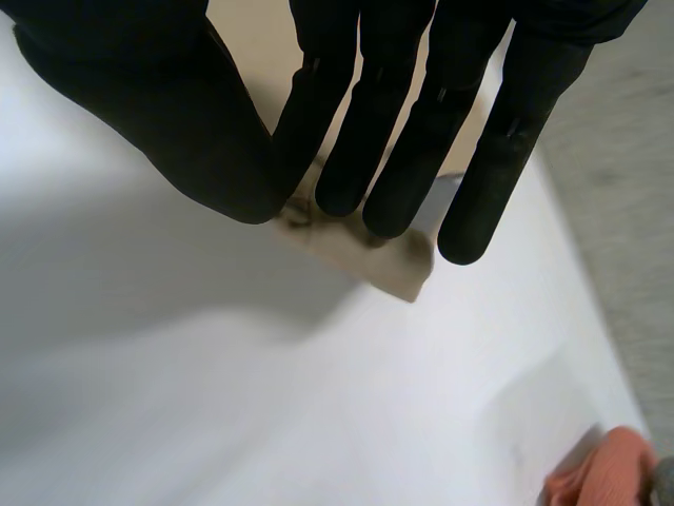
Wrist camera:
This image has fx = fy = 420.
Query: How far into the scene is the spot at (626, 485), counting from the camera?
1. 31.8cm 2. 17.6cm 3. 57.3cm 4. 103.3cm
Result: 1. 31.8cm
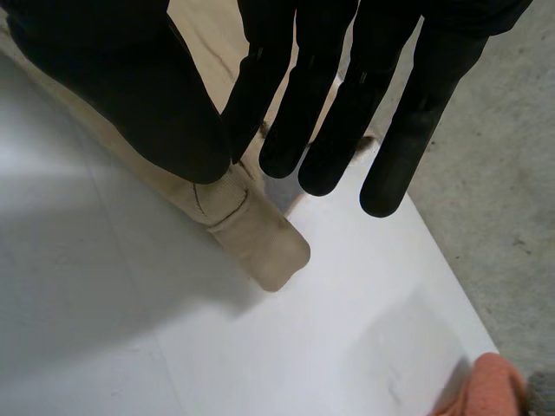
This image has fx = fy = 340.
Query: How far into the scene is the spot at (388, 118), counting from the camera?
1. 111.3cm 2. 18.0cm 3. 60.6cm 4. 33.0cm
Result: 3. 60.6cm
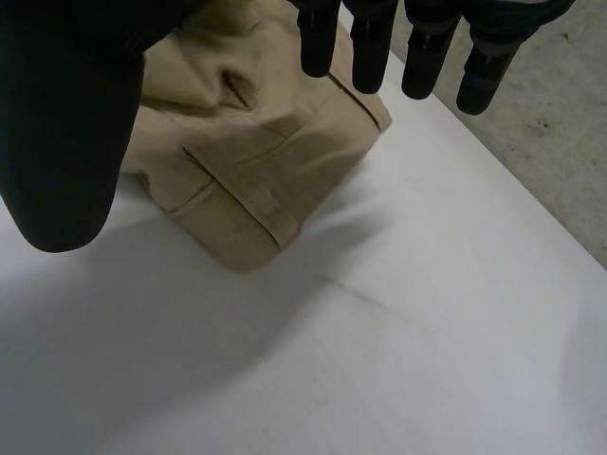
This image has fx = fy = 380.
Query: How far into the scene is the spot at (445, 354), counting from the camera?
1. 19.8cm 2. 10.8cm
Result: 1. 19.8cm
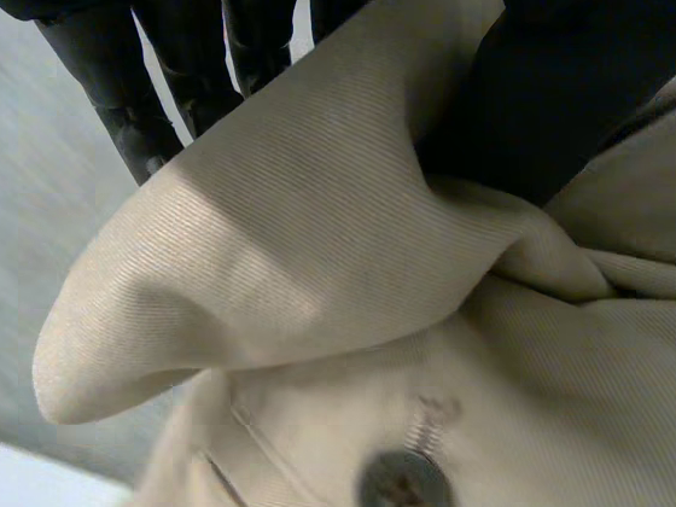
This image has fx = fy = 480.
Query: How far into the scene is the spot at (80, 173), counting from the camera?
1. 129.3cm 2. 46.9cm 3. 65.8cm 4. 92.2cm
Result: 2. 46.9cm
